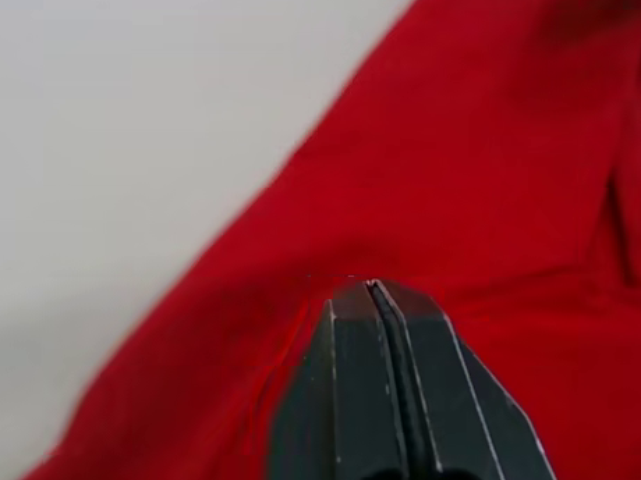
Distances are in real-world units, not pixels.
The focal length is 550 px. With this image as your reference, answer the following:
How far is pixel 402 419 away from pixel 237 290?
0.072m

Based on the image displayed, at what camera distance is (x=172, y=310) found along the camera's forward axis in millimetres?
121

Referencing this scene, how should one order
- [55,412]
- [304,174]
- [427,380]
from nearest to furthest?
[427,380] → [55,412] → [304,174]

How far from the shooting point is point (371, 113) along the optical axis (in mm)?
170

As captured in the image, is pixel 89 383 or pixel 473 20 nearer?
pixel 89 383

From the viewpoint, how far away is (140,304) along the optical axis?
0.127 m

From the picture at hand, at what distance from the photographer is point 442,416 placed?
0.197 ft

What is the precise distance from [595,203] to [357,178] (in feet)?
0.211

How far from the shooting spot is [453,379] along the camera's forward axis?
65mm

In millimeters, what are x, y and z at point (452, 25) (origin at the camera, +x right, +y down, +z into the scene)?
(48, -78, 200)

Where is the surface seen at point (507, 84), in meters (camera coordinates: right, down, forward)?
(0.062, -0.051, 0.182)

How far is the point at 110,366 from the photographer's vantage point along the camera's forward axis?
113 millimetres

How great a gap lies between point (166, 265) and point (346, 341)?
7.7cm

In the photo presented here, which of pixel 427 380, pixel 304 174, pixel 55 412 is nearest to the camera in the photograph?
pixel 427 380

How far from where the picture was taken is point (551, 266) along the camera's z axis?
134 millimetres

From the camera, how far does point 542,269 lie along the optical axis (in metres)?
0.134

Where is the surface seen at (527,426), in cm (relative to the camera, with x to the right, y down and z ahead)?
(2.3, 2.1, 6.2)

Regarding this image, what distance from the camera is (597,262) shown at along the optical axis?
138 mm

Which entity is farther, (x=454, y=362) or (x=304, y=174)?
(x=304, y=174)

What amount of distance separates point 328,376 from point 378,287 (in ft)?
0.086

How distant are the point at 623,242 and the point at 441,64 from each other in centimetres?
8.4

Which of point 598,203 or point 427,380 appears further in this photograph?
point 598,203
